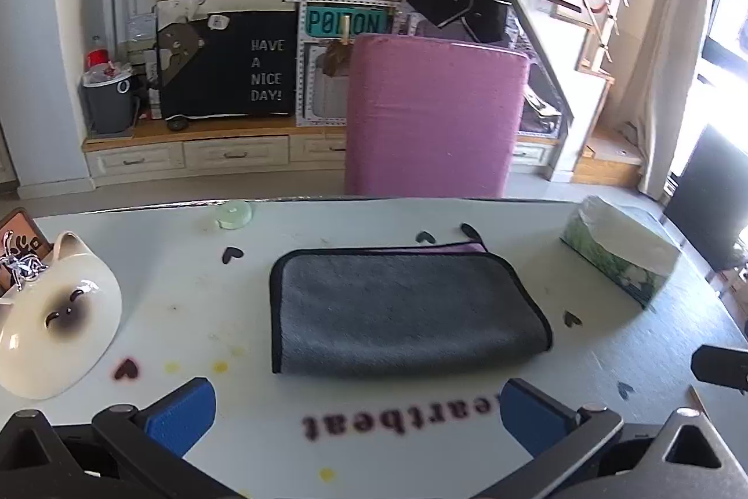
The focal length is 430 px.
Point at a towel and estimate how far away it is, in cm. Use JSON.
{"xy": [400, 317], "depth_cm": 46.8}
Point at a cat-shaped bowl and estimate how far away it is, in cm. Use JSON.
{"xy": [49, 322], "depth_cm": 31.8}
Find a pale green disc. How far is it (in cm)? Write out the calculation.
Position in the image: (235, 215)
Edge pixels: (215, 215), (252, 215)
Size in the image = 252 - 215 = 37 px
True size ≈ 5.0 cm
Depth = focal length × true size / size in the image = 430 × 5.0 / 37 = 58.1 cm
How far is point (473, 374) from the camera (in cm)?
43.2
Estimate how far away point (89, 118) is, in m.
1.645
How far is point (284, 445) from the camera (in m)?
0.359
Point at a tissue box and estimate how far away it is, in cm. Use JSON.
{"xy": [620, 250], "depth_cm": 52.1}
